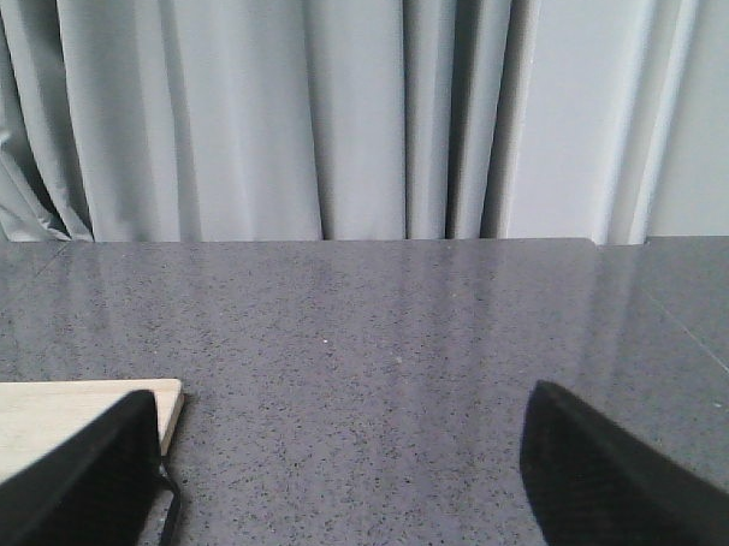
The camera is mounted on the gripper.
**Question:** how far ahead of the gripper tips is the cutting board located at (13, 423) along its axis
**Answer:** 26.0 cm.

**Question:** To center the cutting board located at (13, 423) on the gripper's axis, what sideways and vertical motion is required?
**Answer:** 23.4 cm to the left, 18.0 cm down.

